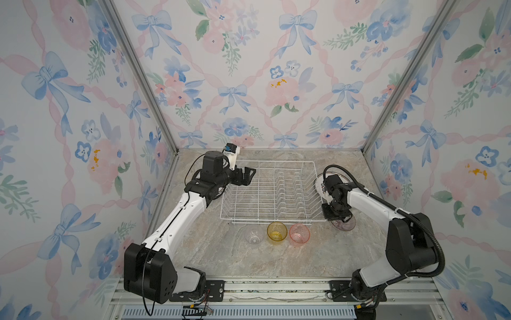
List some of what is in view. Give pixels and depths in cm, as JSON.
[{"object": "clear glass cup", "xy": [237, 207], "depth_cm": 97.1}]
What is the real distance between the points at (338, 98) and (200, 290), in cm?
103.1
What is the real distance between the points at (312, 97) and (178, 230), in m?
0.873
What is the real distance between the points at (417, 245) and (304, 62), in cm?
78.7
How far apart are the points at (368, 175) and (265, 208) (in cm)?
61.5
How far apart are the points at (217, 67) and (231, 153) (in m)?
0.457
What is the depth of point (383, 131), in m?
1.102
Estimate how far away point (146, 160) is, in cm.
97.0
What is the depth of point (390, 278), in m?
0.552
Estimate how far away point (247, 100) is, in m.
1.014
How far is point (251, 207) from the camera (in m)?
0.986
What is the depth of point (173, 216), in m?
0.489
